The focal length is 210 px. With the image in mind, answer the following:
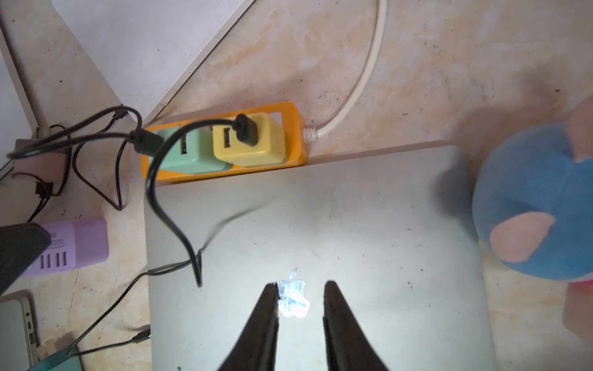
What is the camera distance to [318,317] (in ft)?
0.580

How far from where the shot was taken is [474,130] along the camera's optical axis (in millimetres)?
177

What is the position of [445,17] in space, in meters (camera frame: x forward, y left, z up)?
(0.187, -0.133, 0.139)

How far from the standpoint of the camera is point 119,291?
23.7cm

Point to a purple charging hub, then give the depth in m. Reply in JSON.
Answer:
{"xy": [76, 245], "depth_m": 0.216}

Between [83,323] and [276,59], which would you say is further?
[83,323]

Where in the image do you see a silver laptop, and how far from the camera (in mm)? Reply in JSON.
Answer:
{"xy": [320, 209], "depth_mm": 182}

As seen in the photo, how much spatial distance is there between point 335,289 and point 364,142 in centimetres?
13.7

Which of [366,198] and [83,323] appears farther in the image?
[83,323]

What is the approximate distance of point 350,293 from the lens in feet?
0.565

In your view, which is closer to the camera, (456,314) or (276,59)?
(456,314)

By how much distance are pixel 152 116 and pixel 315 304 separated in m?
0.248

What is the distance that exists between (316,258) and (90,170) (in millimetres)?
292

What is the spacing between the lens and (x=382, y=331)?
16.6 cm

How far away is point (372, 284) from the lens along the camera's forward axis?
0.169 m

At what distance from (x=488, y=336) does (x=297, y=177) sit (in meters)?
0.181

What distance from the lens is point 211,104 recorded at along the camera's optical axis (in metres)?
0.227

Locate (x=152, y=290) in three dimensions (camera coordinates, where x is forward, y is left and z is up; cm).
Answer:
(21.3, 15.0, -10.3)

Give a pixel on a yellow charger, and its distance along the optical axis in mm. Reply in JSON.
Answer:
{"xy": [267, 145], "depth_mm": 131}

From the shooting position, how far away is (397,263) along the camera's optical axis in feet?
0.547
